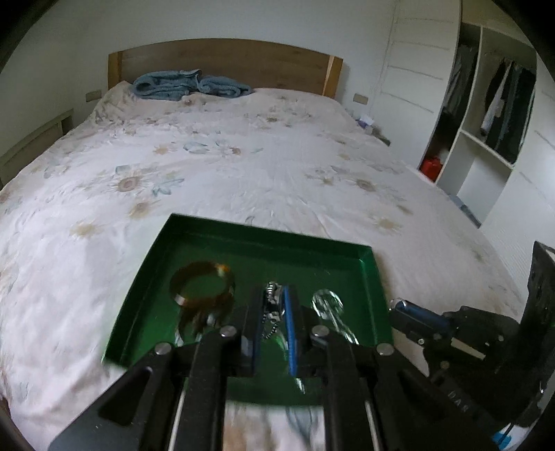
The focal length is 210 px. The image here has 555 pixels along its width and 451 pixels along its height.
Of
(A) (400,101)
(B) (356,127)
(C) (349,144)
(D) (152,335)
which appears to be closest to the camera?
(D) (152,335)

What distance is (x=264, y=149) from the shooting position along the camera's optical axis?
0.571 metres

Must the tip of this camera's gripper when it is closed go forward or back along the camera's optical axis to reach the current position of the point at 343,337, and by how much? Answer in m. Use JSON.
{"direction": "back", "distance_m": 0.057}

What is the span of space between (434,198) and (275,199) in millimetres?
569

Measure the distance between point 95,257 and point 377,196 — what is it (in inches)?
23.02

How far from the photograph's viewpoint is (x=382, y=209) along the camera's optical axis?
0.434 m

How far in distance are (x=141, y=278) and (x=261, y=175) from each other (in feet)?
1.092

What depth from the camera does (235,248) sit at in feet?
0.961

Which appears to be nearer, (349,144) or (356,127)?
(349,144)

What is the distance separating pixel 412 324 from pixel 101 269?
35.4 cm

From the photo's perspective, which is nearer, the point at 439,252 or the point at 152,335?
the point at 152,335

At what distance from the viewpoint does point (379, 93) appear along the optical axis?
152.9cm

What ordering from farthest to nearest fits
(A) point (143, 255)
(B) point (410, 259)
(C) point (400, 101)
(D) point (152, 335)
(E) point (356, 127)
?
1. (C) point (400, 101)
2. (E) point (356, 127)
3. (B) point (410, 259)
4. (A) point (143, 255)
5. (D) point (152, 335)

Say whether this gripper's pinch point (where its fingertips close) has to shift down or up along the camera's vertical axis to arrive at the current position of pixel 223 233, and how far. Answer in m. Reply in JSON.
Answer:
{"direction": "up", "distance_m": 0.034}

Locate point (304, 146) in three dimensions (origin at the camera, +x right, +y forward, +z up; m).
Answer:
(0.095, 0.646, 0.281)

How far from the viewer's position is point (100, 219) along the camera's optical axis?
28.2 centimetres

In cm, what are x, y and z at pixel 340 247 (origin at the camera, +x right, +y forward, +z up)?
(9.5, 30.0, -2.1)

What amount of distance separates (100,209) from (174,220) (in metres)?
0.192

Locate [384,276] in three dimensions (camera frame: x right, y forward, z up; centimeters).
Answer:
(16.9, 29.3, -6.6)

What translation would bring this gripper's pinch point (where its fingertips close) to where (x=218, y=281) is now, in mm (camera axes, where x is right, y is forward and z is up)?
(-68, 118, -23)

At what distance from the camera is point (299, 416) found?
15.0 centimetres

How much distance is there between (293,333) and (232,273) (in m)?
0.196

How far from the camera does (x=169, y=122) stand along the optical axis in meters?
0.722

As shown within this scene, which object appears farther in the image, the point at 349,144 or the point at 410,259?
the point at 349,144

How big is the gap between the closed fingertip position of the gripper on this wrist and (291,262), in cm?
16.3

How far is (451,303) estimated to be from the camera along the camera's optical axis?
26.4cm

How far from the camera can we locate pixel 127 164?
0.425 meters
